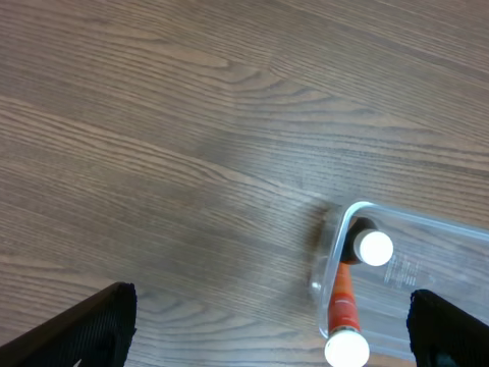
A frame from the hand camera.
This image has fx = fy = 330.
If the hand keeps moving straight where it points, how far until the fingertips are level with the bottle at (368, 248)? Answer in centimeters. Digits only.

16.0

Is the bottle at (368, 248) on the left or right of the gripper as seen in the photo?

right

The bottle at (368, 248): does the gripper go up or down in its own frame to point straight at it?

down

